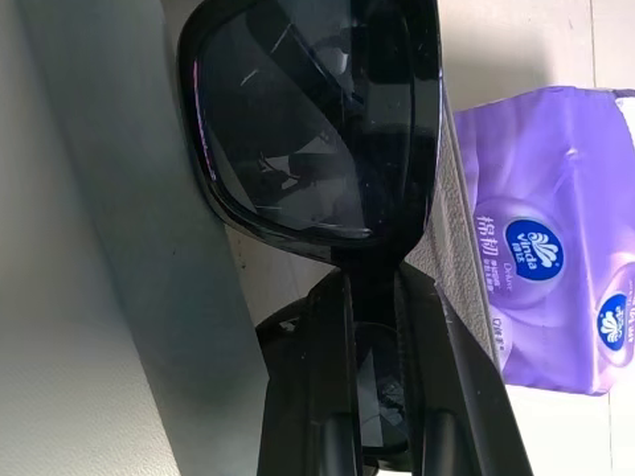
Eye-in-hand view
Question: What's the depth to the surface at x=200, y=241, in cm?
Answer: Roughly 12.7 centimetres from the viewpoint.

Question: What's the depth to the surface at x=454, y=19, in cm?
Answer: Roughly 24.4 centimetres from the viewpoint.

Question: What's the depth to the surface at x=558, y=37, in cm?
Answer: Roughly 31.5 centimetres from the viewpoint.

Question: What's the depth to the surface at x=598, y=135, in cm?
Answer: Roughly 18.9 centimetres from the viewpoint.

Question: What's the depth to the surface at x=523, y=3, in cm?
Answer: Roughly 28.7 centimetres from the viewpoint.

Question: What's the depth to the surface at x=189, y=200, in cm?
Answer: Roughly 12.5 centimetres from the viewpoint.

